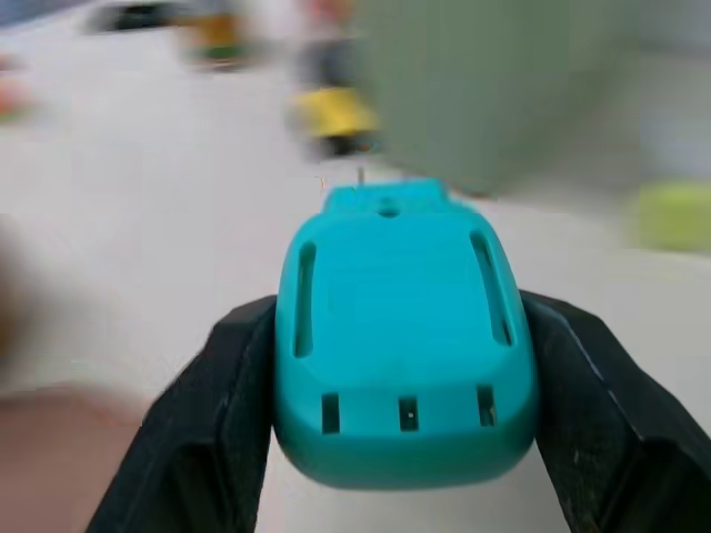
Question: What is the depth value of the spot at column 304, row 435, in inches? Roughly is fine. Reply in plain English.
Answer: The z-distance from the camera to the spot at column 304, row 435 is 3in.

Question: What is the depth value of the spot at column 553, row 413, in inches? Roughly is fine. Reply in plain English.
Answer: The z-distance from the camera to the spot at column 553, row 413 is 3in.

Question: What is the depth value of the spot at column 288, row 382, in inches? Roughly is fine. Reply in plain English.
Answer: The z-distance from the camera to the spot at column 288, row 382 is 3in.

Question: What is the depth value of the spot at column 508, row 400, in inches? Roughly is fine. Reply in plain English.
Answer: The z-distance from the camera to the spot at column 508, row 400 is 3in.

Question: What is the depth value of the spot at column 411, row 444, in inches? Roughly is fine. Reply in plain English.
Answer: The z-distance from the camera to the spot at column 411, row 444 is 3in.

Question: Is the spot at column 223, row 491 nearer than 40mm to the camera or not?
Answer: Nope

